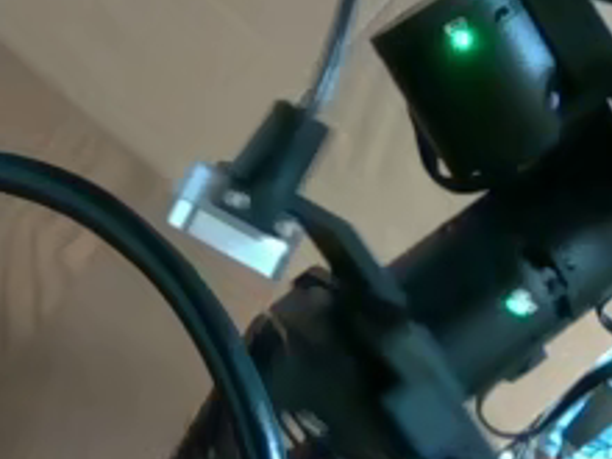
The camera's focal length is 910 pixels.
### Which one's further back, the point at <140, 132> or the point at <282, 137>? Reply in plain English.
The point at <140, 132> is deeper.

### From the camera's point of view, is the point at <251, 335> more than 15 cm away? Reply YES or NO.
YES

### What's the z-distance of the point at <527, 154> from the camera? Reply in plain English.
Maybe 30.5 cm.

### depth check: the point at <215, 148> vs the point at <568, 226>, which is farther
Reply in plain English.
The point at <215, 148>, by depth.

